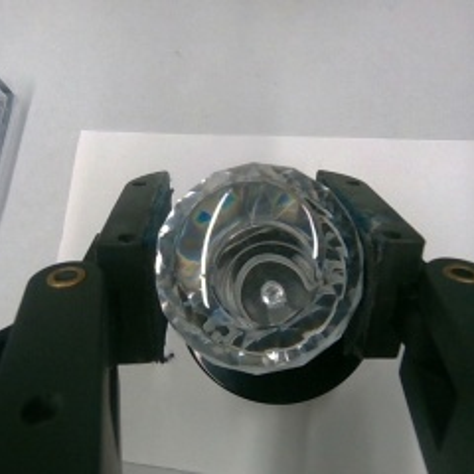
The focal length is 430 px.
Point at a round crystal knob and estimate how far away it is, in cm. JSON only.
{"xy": [257, 283], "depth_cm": 8.7}
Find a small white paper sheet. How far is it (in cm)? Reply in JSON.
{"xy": [455, 198], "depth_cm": 13.0}
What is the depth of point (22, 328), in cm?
6.5
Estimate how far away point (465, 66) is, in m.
0.141
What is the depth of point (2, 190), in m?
0.154
